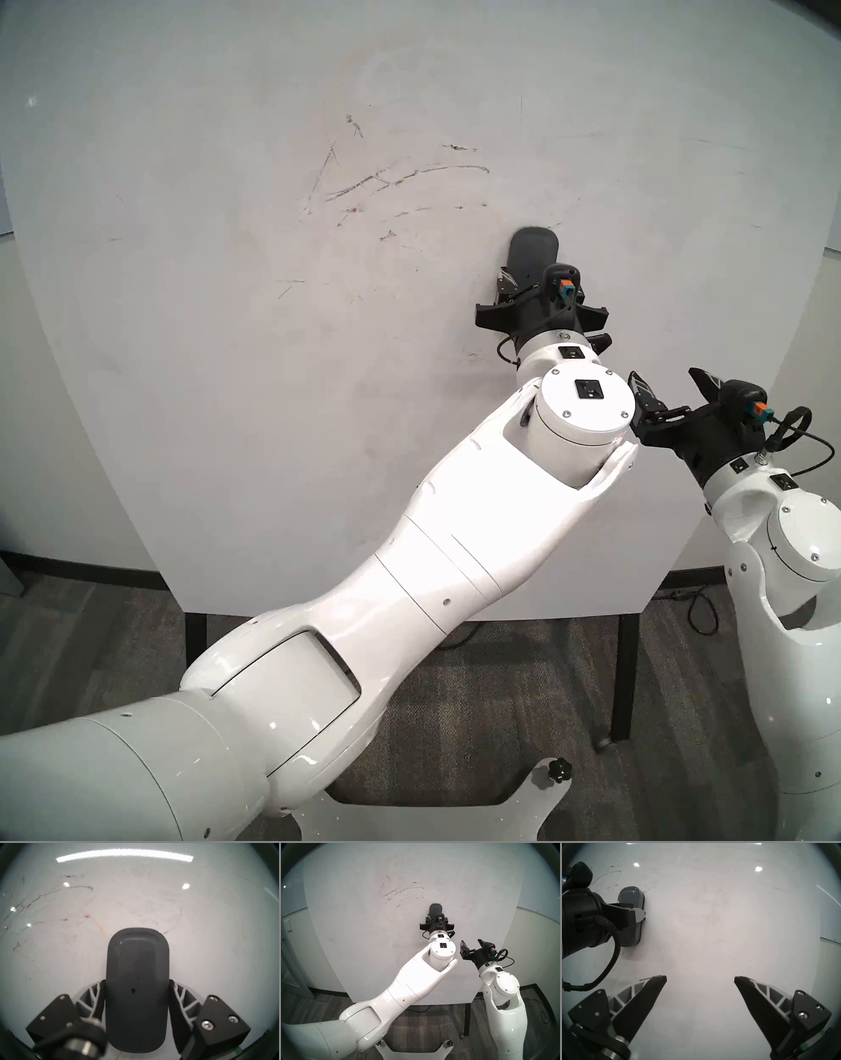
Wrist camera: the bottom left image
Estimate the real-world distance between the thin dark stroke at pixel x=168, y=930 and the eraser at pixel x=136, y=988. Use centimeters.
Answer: The thin dark stroke at pixel x=168, y=930 and the eraser at pixel x=136, y=988 are 8 cm apart.
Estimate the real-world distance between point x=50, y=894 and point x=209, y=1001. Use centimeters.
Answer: Point x=50, y=894 and point x=209, y=1001 are 21 cm apart.
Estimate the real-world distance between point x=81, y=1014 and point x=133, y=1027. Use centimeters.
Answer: Point x=81, y=1014 and point x=133, y=1027 are 5 cm apart.
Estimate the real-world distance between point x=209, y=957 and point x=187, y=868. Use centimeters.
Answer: Point x=209, y=957 and point x=187, y=868 are 13 cm apart.
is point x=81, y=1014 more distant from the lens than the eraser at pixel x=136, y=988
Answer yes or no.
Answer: No.
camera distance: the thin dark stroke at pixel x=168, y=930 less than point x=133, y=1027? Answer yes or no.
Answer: No.
